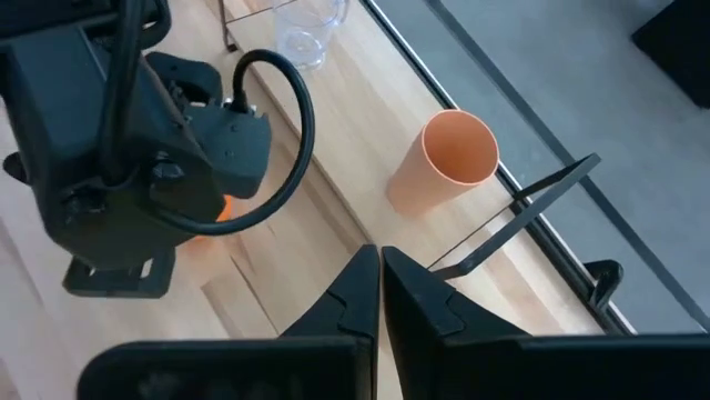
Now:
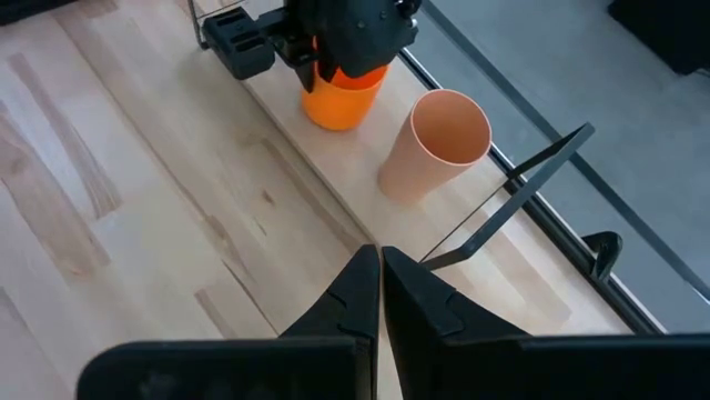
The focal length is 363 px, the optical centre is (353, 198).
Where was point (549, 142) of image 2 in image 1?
[561, 165]
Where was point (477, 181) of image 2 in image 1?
[483, 200]
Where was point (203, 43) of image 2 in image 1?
[230, 46]
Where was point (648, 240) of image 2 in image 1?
[655, 271]
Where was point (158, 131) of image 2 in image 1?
hidden
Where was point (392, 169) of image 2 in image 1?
[400, 182]
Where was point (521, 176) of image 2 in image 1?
[527, 197]
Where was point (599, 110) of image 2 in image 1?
[614, 136]
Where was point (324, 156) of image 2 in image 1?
[336, 164]
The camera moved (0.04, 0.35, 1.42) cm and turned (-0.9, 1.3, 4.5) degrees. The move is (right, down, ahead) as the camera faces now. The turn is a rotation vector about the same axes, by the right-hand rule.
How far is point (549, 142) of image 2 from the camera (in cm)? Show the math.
Match in image 1: (561, 165)
Lens distortion: small
With the camera's turn undone = (561, 165) rotated by (0.9, -1.3, -4.5) degrees = (547, 144)
Disparity in x = 547 - 549 = -2 px, too small to triangulate
Depth ~ 168.1 cm
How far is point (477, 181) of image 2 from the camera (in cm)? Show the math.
Match in image 1: (483, 200)
Lens distortion: small
With the camera's turn undone = (483, 200) rotated by (0.9, -1.3, -4.5) degrees = (473, 185)
Disparity in x = 473 - 477 = -4 px, too small to triangulate
Depth ~ 45.7 cm
